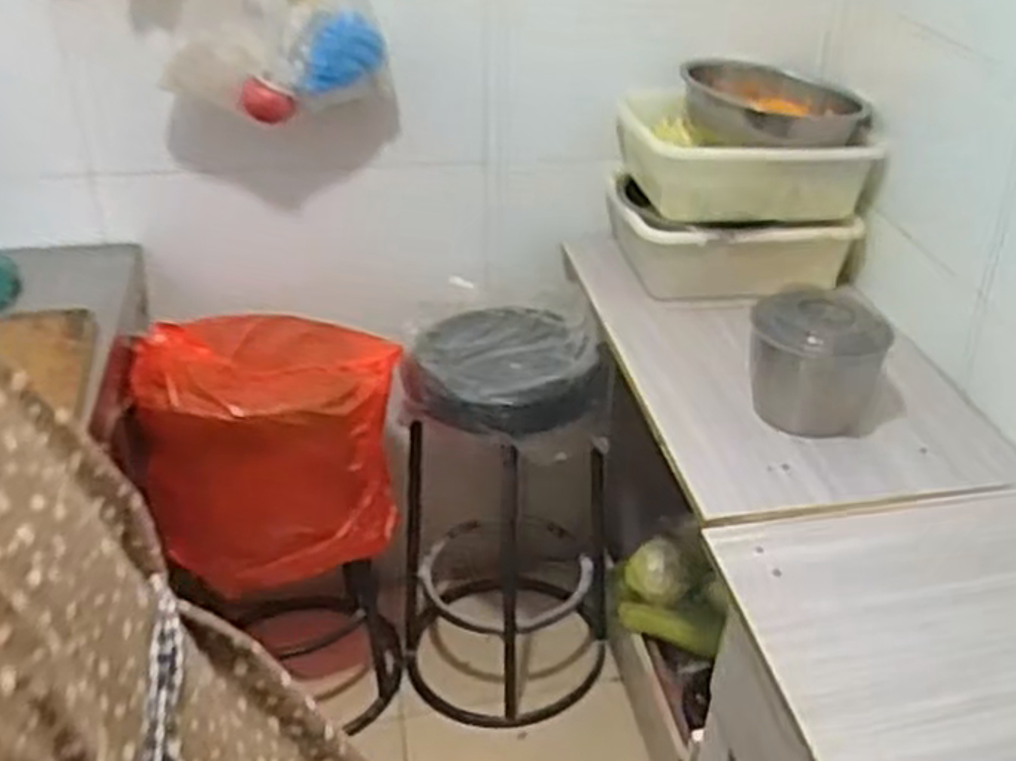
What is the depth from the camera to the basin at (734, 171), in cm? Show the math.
Edge pixels: (616, 127), (865, 188)
Real size parallel to the image plane ≈ 43.3 cm
Size in the image = sqrt((865 - 616)^2 + (188 - 127)^2) = 256 px
Focal length ≈ 1040 px
Depth = focal length * real size / size in the image = 1040 * 43.3 / 256 = 175.9 cm
